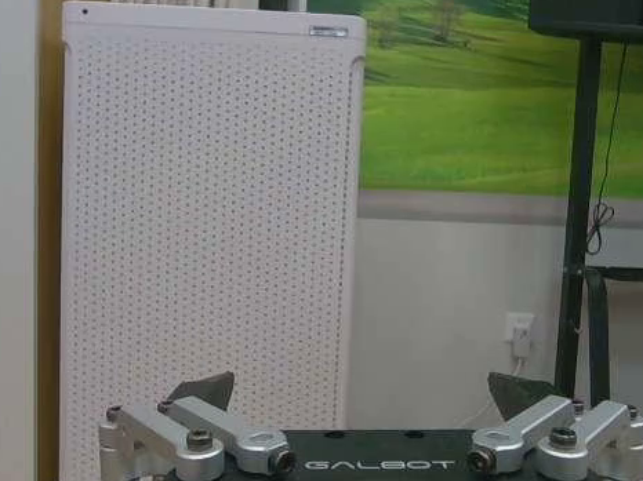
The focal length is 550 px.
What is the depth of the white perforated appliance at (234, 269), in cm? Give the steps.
Physical span: about 54.6 cm
Opposite edges: (63, 264), (352, 274)
Apparent span = sqrt((352 - 63)^2 + (274 - 264)^2) = 289 px
Distance from the camera = focal length * physical span / apparent span = 550 * 54.6 / 289 = 103.9 cm
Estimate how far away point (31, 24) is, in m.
1.02
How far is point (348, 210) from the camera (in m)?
1.01
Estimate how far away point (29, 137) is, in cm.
103.1
